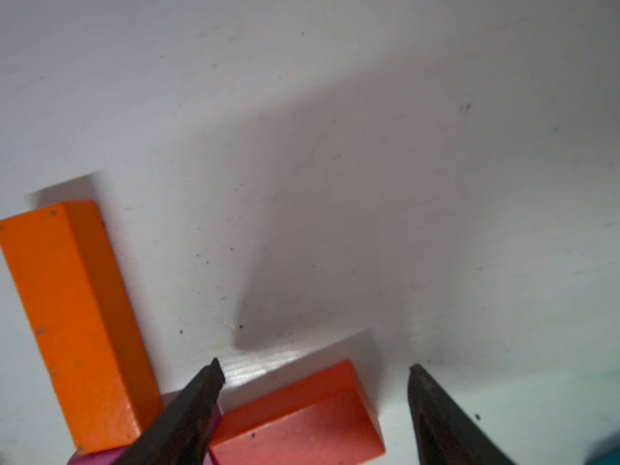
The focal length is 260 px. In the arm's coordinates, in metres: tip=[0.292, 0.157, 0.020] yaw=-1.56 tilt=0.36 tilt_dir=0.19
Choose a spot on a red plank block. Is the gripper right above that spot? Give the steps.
Red plank block: at (297, 418)
Where the gripper would land: (310, 359)
Offset right in the image ≈ -0.004 m
Offset up in the image ≈ -0.014 m
Image right, in the arm's axes = (cos(yaw), sin(yaw)) = (cos(-1.56), sin(-1.56)) = (0.011, -1.000)
Image up, in the arm's axes = (-sin(yaw), cos(yaw)) = (1.000, 0.011)
Move = offset right * image right + offset up * image up = -0.004 * (0.011, -1.000) + (-0.014) * (1.000, 0.011) = (-0.014, 0.004) m
New position = tip + move = (0.292, 0.157) + (-0.014, 0.004) = (0.278, 0.161) m
Length of the move = sqrt((-0.014)^2 + 0.004^2) = 0.015 m
Lined up (within 0.02 m)? 0.015 < 0.02, so yes
